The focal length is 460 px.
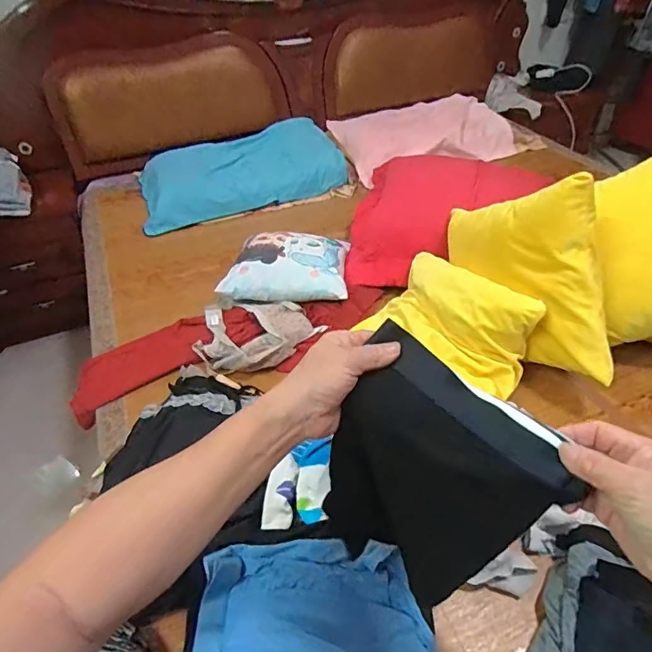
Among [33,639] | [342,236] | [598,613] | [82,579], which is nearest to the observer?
[33,639]

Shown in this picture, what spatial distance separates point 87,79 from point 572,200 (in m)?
1.527

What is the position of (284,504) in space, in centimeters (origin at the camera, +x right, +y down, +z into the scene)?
(-6.2, 26.5, 68.3)

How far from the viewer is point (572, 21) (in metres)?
2.002

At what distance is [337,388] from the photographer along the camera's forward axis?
1.243 feet

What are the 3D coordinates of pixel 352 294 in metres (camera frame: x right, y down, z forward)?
(0.063, -0.075, 1.097)

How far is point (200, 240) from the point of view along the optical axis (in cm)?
138.2

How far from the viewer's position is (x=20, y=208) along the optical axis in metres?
1.373

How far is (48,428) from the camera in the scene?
1.691m

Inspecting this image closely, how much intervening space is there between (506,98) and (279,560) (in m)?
2.013

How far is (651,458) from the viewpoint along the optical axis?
329 millimetres

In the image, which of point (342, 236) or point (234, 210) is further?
point (234, 210)

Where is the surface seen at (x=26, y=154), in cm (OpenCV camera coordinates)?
(-105.3, -60.3, 161.3)

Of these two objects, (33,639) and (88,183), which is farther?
(88,183)

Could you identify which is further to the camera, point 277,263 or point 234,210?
point 234,210

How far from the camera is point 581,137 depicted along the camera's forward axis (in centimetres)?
223.1

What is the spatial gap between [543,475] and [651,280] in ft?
2.225

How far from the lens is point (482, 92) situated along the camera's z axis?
6.737 ft

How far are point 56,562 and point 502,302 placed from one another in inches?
29.42

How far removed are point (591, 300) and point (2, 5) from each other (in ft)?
5.625

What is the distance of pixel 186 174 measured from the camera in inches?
58.39

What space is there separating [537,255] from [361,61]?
55.12 inches

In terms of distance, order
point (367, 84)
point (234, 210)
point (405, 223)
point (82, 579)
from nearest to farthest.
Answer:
point (82, 579) → point (405, 223) → point (234, 210) → point (367, 84)
